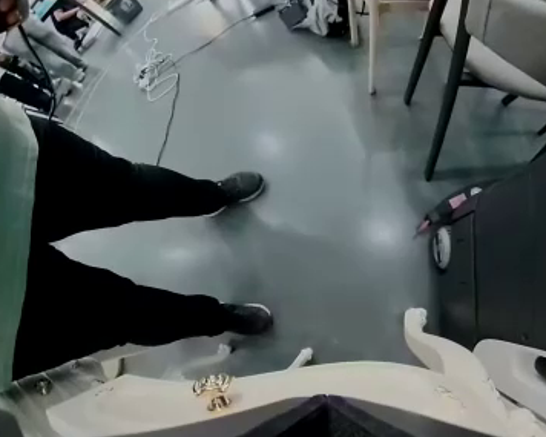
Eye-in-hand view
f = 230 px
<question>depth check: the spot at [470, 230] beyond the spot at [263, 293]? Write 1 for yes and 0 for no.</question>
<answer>0</answer>
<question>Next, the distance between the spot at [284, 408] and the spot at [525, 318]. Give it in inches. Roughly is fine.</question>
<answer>Approx. 18 in</answer>
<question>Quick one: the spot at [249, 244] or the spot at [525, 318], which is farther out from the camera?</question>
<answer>The spot at [249, 244]</answer>
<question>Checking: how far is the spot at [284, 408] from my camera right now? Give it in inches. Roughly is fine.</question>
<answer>Approx. 3 in</answer>
